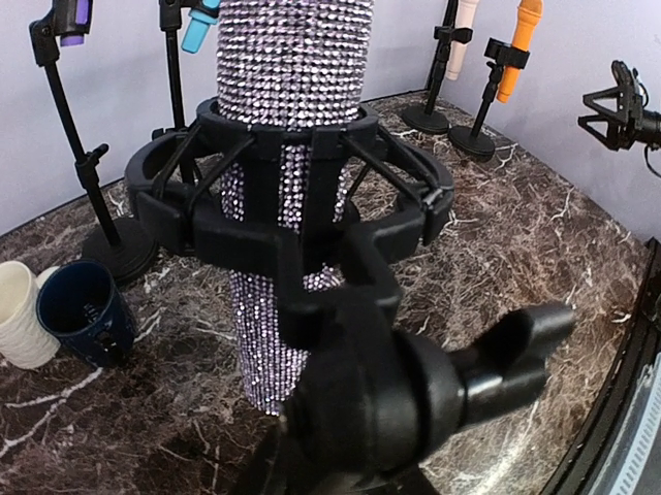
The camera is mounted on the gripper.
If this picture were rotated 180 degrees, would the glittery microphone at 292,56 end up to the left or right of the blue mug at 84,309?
left

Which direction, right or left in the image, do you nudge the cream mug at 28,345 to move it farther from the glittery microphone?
left

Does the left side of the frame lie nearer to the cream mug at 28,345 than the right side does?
yes

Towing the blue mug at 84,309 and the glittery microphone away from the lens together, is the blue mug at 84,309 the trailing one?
no

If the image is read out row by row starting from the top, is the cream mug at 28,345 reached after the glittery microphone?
yes

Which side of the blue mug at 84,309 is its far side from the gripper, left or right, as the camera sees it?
left

